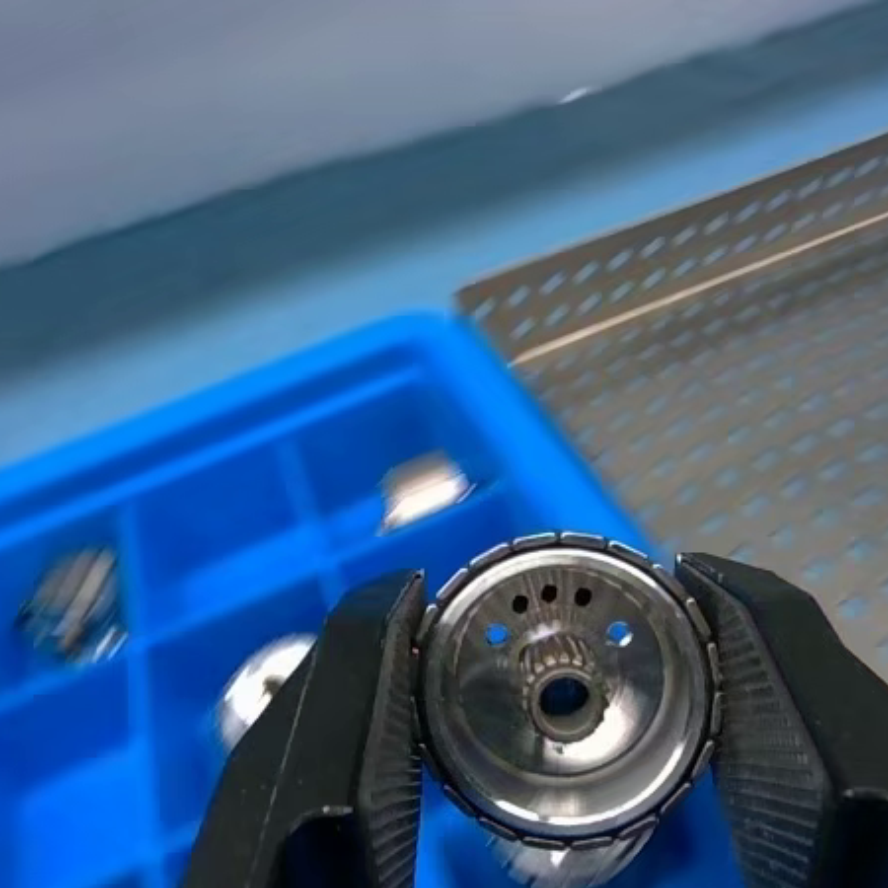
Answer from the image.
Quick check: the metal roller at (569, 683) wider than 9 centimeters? No
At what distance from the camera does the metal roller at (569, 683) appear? It's roughly 94 millimeters from the lens.
